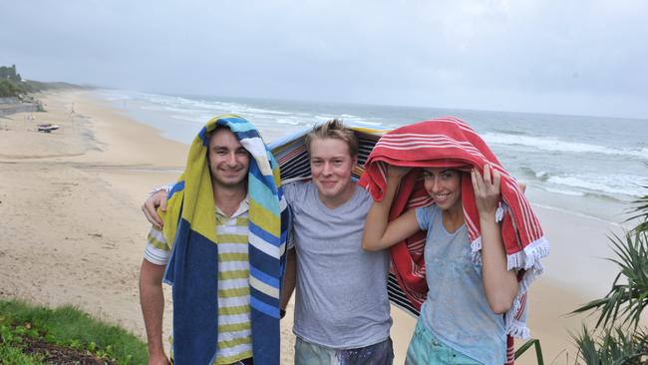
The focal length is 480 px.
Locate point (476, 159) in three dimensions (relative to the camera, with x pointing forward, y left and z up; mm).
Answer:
(2141, -674, 104)

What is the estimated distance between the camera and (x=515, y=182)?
215 cm

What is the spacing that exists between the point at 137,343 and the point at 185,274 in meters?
2.54

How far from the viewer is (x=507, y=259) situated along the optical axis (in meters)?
2.05

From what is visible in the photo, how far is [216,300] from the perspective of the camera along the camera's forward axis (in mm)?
2336

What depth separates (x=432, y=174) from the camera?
2.28m

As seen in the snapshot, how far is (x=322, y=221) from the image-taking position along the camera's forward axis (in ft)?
8.27

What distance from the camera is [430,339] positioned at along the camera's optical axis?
7.48ft

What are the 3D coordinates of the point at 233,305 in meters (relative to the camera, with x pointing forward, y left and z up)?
(2.39, 0.45, -0.61)

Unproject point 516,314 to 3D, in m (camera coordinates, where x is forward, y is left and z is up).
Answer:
(2.30, -0.92, -0.63)

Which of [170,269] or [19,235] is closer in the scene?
[170,269]

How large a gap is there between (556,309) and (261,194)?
277 inches

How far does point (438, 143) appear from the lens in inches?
87.8

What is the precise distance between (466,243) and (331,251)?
676 mm

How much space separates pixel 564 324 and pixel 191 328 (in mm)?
6632

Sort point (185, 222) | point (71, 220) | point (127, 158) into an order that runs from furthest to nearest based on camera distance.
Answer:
1. point (127, 158)
2. point (71, 220)
3. point (185, 222)

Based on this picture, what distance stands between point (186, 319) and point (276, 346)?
463 mm

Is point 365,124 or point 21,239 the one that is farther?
point 21,239

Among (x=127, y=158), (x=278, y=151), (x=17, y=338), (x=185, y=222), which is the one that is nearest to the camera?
(x=185, y=222)

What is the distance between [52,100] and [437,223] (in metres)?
66.7

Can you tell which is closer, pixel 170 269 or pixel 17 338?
pixel 170 269

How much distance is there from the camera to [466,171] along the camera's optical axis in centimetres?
221

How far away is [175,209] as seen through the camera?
230cm
